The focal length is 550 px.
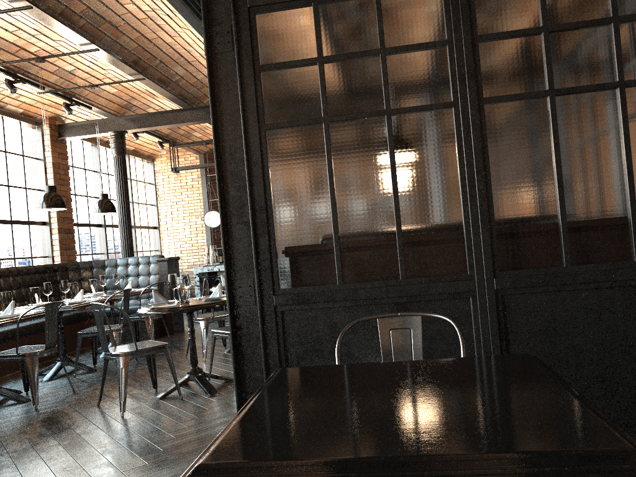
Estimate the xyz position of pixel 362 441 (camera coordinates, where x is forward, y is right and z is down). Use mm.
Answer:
(1079, 87, 399)

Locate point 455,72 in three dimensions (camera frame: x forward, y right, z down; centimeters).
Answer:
(265, 66, -80)

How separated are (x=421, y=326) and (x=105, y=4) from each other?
4908mm

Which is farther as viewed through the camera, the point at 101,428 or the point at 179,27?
the point at 179,27

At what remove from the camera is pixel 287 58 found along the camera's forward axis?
2783mm

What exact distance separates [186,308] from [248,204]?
1.82 metres

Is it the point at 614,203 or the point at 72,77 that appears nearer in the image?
the point at 614,203

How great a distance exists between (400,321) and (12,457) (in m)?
2.76

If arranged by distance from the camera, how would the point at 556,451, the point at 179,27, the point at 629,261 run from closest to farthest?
the point at 556,451 < the point at 629,261 < the point at 179,27

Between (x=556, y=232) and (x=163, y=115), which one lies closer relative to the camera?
(x=556, y=232)

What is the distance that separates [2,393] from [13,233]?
13.1ft

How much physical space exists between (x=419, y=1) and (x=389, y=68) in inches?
13.8

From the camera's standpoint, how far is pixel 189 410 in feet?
13.5

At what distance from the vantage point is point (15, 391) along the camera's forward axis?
201 inches

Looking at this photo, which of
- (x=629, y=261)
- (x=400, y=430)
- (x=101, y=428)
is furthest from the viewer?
(x=101, y=428)

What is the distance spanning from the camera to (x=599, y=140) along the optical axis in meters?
2.58

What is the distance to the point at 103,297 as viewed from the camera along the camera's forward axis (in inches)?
262

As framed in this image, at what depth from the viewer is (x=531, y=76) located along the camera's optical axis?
2619mm

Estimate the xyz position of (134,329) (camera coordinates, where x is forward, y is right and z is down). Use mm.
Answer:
(7813, -2603, 1291)

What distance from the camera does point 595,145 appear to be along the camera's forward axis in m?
2.58

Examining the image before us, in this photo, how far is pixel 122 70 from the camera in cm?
674

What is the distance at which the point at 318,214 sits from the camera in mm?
2763

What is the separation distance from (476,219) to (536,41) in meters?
0.89
